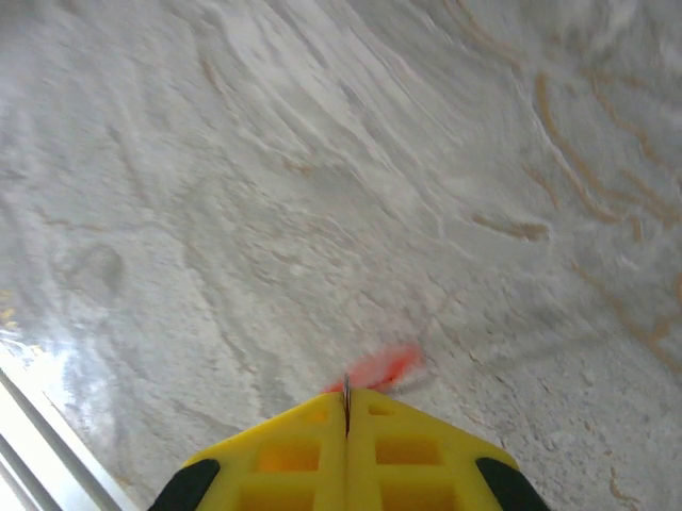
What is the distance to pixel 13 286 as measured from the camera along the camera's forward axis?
0.708ft

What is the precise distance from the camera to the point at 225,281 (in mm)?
173

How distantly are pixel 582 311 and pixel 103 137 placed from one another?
212 mm

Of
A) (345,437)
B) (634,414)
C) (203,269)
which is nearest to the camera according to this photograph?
(345,437)

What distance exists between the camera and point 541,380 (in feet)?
0.441

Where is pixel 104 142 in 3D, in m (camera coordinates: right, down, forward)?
(-0.112, -0.054, 0.194)

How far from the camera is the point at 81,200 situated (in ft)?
0.655

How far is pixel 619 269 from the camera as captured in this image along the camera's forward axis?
127 millimetres

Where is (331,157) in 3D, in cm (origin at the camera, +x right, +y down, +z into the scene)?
(-0.4, -3.7, 15.7)

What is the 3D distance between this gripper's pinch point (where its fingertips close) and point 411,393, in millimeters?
61

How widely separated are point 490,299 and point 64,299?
0.198 m

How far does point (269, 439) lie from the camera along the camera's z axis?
7.1 centimetres

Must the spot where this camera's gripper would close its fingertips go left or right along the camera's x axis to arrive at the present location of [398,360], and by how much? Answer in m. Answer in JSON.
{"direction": "right", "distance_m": 0.019}

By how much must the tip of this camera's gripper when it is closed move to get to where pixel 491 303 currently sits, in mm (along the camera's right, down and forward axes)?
(49, -19, 46)

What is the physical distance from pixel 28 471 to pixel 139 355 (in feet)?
0.329

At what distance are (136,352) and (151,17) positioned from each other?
151 millimetres

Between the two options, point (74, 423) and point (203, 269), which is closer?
point (203, 269)

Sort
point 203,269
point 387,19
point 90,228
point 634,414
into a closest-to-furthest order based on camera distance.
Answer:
point 634,414, point 387,19, point 203,269, point 90,228

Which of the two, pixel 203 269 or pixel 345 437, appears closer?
pixel 345 437

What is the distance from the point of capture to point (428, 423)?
7.5 centimetres

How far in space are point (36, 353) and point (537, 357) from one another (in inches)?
9.20

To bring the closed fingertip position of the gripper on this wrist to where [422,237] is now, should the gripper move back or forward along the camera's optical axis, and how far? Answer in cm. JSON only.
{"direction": "forward", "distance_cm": 5.3}

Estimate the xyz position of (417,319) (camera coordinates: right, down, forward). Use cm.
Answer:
(2.6, 2.3, 14.7)

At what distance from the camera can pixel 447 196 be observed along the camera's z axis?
14.3cm

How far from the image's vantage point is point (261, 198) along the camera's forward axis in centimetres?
16.7

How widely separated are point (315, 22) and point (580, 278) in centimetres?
13.2

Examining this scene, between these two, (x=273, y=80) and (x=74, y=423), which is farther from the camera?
(x=74, y=423)
